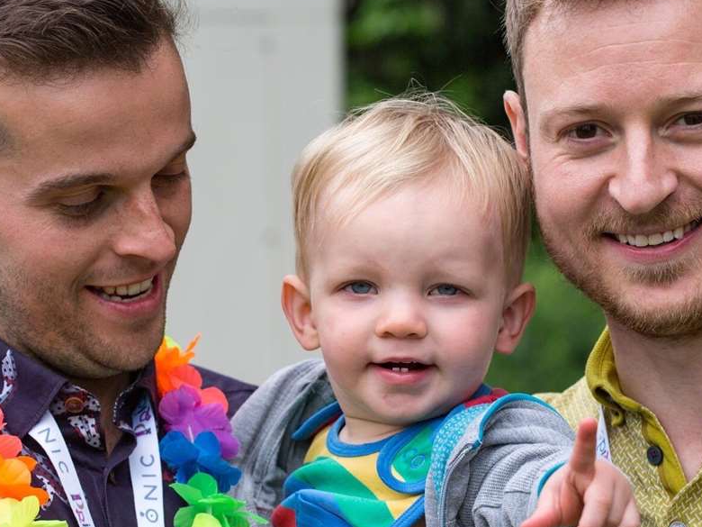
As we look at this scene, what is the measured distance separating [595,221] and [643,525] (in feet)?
1.77

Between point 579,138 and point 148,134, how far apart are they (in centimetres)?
75

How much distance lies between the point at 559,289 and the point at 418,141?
8.01 meters

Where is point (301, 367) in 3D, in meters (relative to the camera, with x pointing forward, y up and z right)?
(3.27, -0.21, -0.10)

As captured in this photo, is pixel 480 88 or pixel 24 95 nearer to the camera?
pixel 24 95

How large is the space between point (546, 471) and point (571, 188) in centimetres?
57

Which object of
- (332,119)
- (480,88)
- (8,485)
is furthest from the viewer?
(480,88)

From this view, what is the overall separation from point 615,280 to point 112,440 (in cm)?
96

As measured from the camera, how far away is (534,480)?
101 inches

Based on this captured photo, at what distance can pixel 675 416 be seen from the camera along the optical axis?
2970mm

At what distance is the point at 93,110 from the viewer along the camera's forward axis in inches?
112

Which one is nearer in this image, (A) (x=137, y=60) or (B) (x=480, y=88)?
(A) (x=137, y=60)

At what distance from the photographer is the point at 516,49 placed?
10.3 ft

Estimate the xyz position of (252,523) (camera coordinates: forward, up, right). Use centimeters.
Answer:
(302, -48, -18)

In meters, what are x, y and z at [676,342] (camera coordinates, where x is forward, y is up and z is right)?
(2.94, -0.14, 0.58)

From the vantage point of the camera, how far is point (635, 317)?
9.47 feet

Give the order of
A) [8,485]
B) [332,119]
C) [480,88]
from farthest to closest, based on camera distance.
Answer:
[480,88]
[332,119]
[8,485]

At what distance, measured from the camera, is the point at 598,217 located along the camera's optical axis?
9.53 ft

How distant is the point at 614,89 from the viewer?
2.85m

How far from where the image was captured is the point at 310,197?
9.90ft

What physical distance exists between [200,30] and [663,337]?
4.39 m

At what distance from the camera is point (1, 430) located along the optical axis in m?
2.86

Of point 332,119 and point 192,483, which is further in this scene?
point 332,119
